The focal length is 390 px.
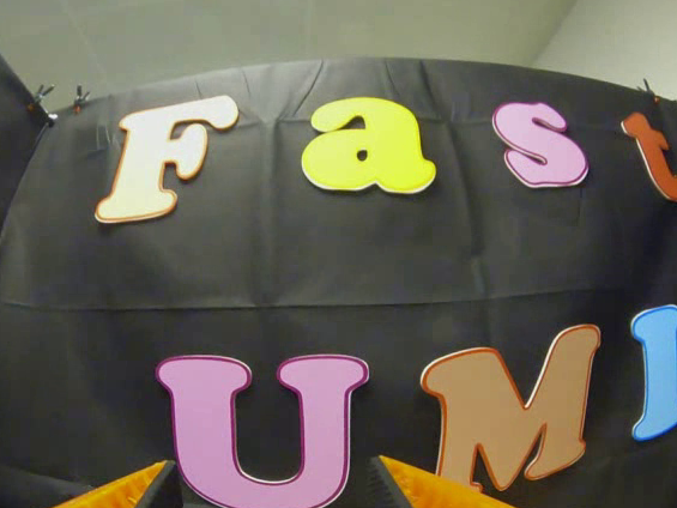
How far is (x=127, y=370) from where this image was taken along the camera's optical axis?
1.621ft

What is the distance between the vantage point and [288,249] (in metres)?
0.572

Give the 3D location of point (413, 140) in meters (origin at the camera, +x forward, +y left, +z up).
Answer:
(0.660, -0.143, 0.234)

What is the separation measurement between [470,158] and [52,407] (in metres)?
0.879

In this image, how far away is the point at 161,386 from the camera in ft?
1.610

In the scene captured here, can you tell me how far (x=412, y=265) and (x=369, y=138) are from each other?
10.97 inches

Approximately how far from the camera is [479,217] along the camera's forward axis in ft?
1.963

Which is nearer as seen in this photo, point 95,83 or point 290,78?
point 290,78

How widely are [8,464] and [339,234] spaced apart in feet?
2.472

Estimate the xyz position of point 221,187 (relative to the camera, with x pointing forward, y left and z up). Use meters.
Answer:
(0.616, 0.197, 0.131)

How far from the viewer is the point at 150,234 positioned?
57.9 cm

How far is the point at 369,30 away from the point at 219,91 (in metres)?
1.307

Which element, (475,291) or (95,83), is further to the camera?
(95,83)

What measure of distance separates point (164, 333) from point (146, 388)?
10.4 centimetres

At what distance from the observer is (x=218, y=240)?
0.576 m

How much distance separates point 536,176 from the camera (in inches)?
24.44

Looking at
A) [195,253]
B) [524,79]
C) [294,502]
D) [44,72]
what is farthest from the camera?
[44,72]

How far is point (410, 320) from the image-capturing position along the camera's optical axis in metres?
0.531

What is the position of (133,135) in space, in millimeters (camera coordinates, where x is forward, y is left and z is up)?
(668, 411, 288)

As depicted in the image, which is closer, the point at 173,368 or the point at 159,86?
the point at 173,368

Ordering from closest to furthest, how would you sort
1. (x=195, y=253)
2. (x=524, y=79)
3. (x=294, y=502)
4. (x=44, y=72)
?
(x=294, y=502)
(x=195, y=253)
(x=524, y=79)
(x=44, y=72)

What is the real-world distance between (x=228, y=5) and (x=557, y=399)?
1.990 m

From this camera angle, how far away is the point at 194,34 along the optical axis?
4.866ft
